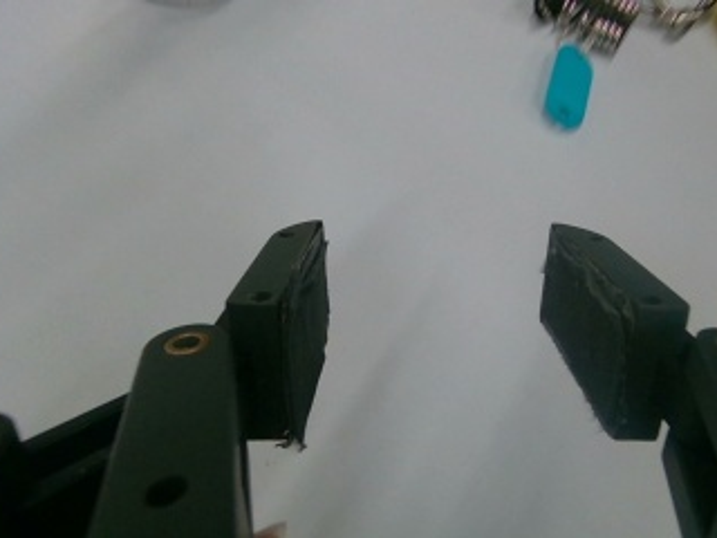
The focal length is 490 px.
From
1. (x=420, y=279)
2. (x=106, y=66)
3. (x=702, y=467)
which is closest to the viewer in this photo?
(x=702, y=467)

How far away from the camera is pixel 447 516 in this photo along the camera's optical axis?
154 millimetres

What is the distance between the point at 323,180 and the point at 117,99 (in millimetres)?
89

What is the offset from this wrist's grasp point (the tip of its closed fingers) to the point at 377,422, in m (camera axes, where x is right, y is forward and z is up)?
(-0.009, 0.057, -0.056)

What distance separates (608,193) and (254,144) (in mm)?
151

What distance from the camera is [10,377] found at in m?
0.163

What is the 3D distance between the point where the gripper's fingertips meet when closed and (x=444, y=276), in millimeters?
80

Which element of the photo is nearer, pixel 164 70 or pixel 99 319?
pixel 99 319

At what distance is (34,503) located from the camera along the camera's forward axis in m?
0.065

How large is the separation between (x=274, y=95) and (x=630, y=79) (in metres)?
0.172

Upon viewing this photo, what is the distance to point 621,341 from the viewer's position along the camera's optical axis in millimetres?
76

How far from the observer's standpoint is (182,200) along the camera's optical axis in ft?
0.621

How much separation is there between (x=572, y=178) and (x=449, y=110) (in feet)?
0.203

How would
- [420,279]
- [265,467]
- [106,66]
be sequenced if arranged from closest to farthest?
[265,467], [420,279], [106,66]

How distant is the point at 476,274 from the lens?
18.5cm

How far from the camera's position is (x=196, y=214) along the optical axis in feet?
0.615

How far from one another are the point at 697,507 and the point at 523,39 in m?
0.227

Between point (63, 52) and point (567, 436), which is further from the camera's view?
point (63, 52)

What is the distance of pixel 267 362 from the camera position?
3.20 inches

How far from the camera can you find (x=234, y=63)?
214 mm

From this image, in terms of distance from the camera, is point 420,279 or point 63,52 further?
point 63,52

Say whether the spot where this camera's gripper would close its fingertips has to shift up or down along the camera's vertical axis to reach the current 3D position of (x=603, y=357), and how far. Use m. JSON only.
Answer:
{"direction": "down", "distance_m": 0.020}

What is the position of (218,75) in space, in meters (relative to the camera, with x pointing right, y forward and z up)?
(-0.058, 0.211, 0.082)

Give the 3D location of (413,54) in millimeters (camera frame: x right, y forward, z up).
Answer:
(26, 223, 99)

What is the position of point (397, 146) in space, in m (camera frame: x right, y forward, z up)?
(0.017, 0.204, 0.051)

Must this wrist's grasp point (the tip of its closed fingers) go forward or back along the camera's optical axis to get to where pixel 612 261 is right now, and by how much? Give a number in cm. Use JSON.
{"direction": "back", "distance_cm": 1.9}

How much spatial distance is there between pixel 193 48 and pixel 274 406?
0.186m
